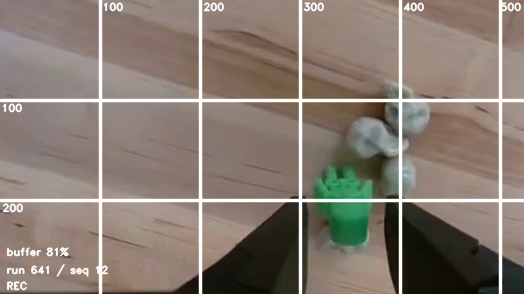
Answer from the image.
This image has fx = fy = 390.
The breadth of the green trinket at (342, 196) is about 18 millimeters.
